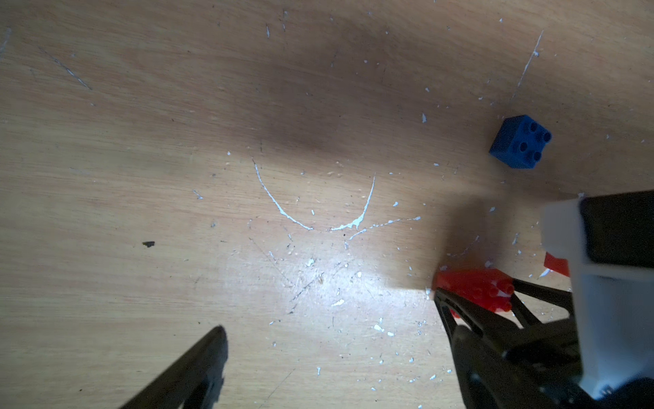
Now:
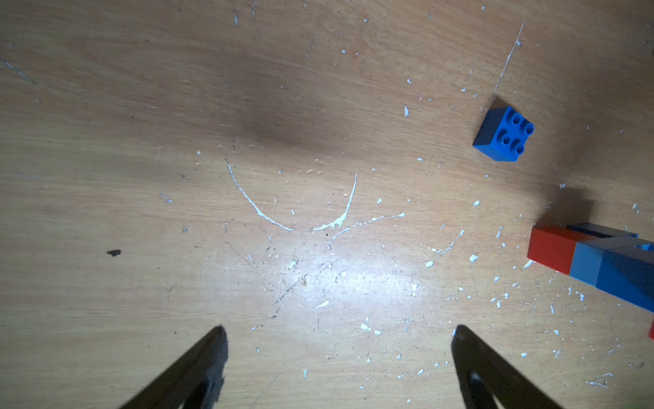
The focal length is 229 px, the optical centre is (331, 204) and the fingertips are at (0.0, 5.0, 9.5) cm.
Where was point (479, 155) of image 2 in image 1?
[495, 162]
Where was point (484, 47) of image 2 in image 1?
[502, 57]
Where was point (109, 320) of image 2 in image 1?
[140, 307]
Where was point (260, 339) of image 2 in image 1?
[277, 333]
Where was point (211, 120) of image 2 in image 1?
[241, 124]
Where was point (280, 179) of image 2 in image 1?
[302, 180]
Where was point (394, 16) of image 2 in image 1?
[414, 28]
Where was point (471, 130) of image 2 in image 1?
[488, 137]
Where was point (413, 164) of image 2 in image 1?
[429, 169]
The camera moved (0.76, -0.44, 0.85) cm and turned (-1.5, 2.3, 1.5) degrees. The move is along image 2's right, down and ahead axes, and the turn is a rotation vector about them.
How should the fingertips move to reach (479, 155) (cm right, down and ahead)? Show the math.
Same point in image 1: (495, 162)
Lens distortion: small
Corrected for the turn = (495, 162) rotated by (1.5, -2.3, -1.5) degrees = (481, 153)
Disparity in x = 481 - 479 = 2 px, too small to triangulate
Estimated depth ~ 21.1 cm
Right of the camera ~ 13.7 cm
Down from the camera ~ -4.2 cm
From the fingertips = (right, down, depth) - fingertips = (13.7, -4.2, 21.1) - (0.0, 5.0, 9.5) = (13.7, -9.2, 11.6) cm
Between the fingers? no
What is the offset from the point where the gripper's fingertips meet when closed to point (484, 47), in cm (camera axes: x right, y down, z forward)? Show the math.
Same point in image 1: (502, 57)
Lens distortion: small
Corrected for the turn = (502, 57) rotated by (1.5, -2.3, -1.5) degrees = (487, 48)
Disparity in x = 487 - 484 = 3 px, too small to triangulate
Estimated depth ~ 19.0 cm
Right of the camera ~ 12.8 cm
Down from the camera ~ -12.3 cm
From the fingertips = (right, down, depth) - fingertips = (12.8, -12.3, 19.0) - (0.0, 5.0, 9.5) = (12.8, -17.3, 9.5) cm
Between the fingers? no
